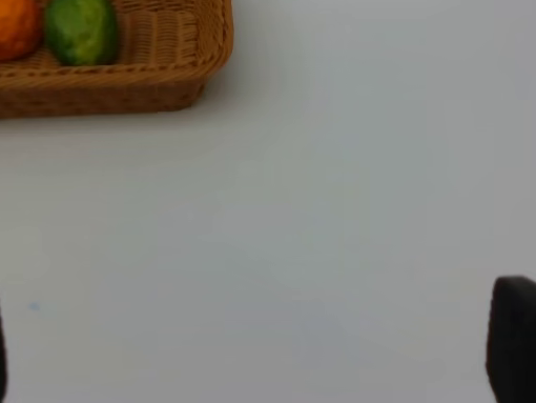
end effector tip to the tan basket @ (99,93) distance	39.8 centimetres.
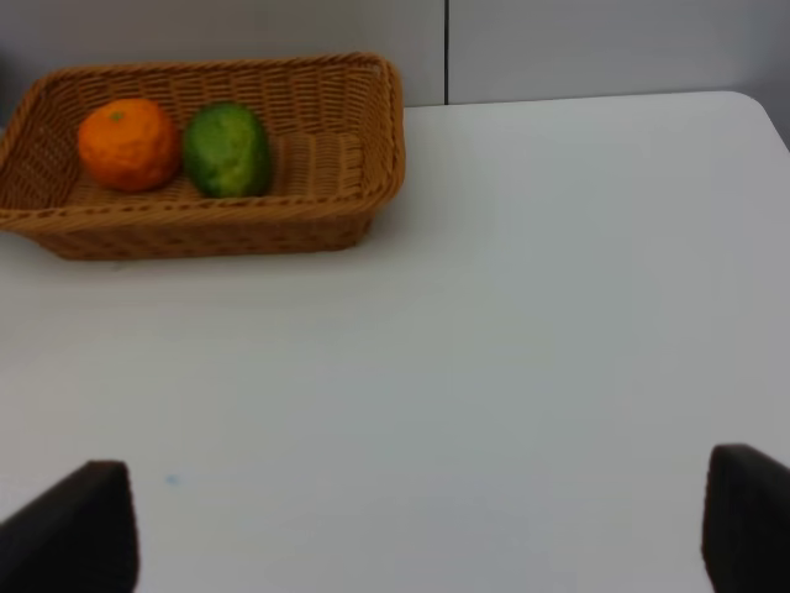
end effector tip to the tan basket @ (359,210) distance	37.0 centimetres.
